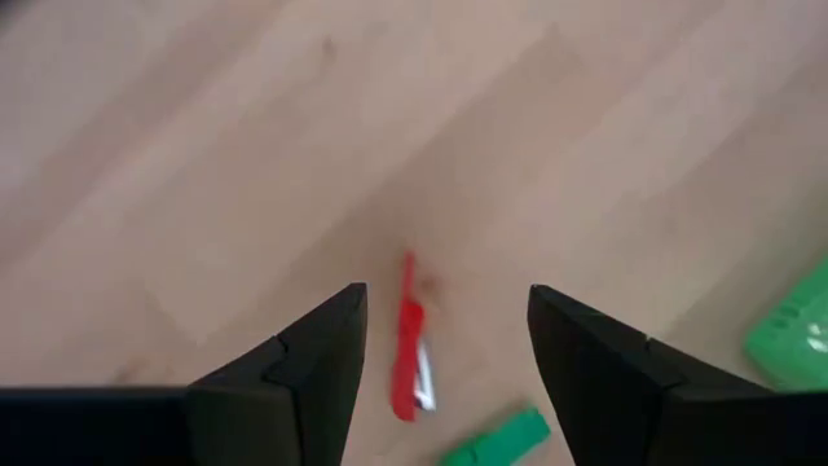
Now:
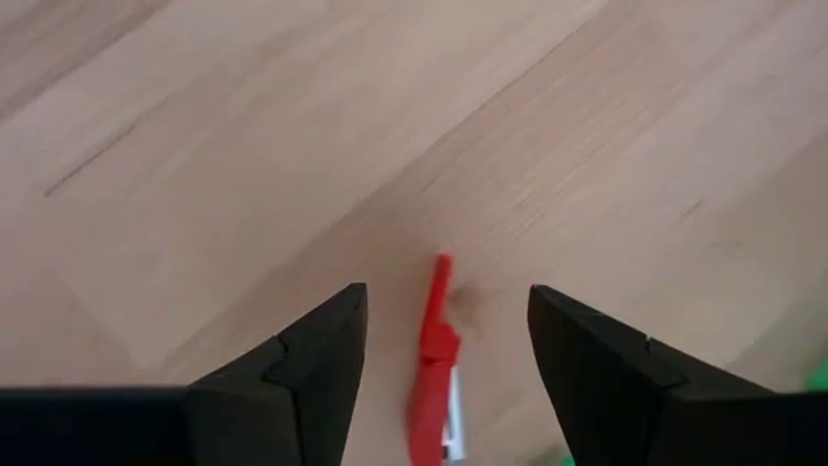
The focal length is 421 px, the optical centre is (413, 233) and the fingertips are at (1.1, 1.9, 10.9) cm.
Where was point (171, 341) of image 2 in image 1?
[217, 322]
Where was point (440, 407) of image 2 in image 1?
[412, 366]
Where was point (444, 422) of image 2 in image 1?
[415, 377]
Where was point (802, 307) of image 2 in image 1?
[736, 276]
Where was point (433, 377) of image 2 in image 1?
[404, 343]
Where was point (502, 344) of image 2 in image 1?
[464, 318]
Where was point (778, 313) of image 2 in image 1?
[713, 283]
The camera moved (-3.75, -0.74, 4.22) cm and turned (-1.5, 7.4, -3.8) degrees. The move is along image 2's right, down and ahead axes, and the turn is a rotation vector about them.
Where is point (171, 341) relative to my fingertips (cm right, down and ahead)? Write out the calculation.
In image 1: (217, 322)
Lens distortion: small
Without the rotation = (217, 322) rotated by (1.5, -7.4, 3.8) degrees = (142, 301)
Disparity in y = 301 - 341 = -40 px
Pixels from centre = 301 - 233 = 68 px
Depth = (focal length * move down - pixels from centre * move ahead) / disparity = (421 * (-0.74) - 68 * 4.22) / (-40) = (-311.54 - 286.96) / (-40) = -598.5 / (-40) = 15.0 cm
Right of the camera = (x - centre x) * depth / focal length = (171 - 413) * 15.0 / 421 = -8.6 cm
Down from the camera = (y - centre y) * depth / focal length = (341 - 233) * 15.0 / 421 = 3.8 cm
From the fingertips = (right, down, depth) - fingertips = (-8.6, 3.8, 15.0) - (1.1, 1.9, 10.9) = (-9.7, 1.9, 4.1) cm
Is that point where the fingertips would close? no
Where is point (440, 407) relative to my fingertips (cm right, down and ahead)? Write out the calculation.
In image 1: (412, 366)
Lens distortion: small
Without the rotation = (412, 366) rotated by (1.5, -7.4, 3.8) degrees = (349, 353)
Disparity in x = 349 - 440 = -91 px
Pixels from centre = 349 - 413 = -64 px
Depth = (focal length * move right - pixels from centre * move ahead) / disparity = (421 * (-3.75) - (-64) * 4.22) / (-91) = (-1578.75 - (-270.08)) / (-91) = -1308.67 / (-91) = 14.4 cm
Right of the camera = (x - centre x) * depth / focal length = (440 - 413) * 14.4 / 421 = 0.9 cm
Down from the camera = (y - centre y) * depth / focal length = (407 - 233) * 14.4 / 421 = 6.0 cm
From the fingertips = (right, down, depth) - fingertips = (0.9, 6.0, 14.4) - (1.1, 1.9, 10.9) = (-0.2, 4.1, 3.5) cm
Is that point where the fingertips would close? no
